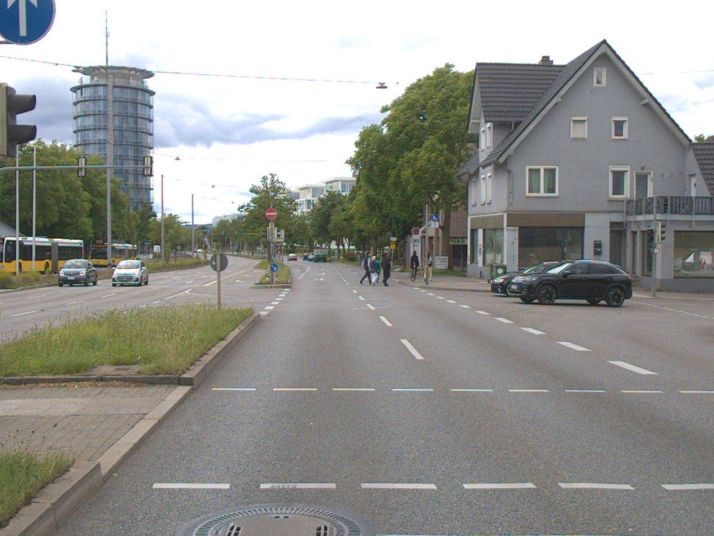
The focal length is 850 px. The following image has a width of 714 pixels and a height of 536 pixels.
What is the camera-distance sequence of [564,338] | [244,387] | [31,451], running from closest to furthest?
[31,451] < [244,387] < [564,338]

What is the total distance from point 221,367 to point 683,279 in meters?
33.5

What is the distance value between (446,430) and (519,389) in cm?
288

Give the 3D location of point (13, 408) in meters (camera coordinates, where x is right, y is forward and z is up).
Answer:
(-3.39, 8.31, -1.32)

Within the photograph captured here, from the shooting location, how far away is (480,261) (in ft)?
168

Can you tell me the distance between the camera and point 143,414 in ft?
26.3

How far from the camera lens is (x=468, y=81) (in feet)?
201

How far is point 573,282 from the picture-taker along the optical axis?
2983cm

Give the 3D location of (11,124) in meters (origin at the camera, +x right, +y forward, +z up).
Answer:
(-3.05, 7.44, 1.20)

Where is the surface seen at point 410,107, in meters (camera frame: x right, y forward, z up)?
(3.94, 61.91, 11.19)

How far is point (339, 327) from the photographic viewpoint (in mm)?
18410

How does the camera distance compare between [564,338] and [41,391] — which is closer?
[41,391]

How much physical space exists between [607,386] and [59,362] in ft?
21.7

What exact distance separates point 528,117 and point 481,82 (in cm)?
423

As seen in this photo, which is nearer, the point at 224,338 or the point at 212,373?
the point at 212,373

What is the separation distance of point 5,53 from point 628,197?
40577mm

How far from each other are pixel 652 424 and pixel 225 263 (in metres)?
13.0

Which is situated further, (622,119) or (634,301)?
(622,119)

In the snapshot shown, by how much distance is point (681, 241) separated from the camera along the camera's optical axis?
4436cm

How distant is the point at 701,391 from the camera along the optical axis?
33.5ft

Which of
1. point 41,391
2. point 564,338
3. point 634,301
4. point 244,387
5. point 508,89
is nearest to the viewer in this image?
point 41,391

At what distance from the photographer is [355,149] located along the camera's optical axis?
64.0 meters

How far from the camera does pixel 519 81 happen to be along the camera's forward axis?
159ft
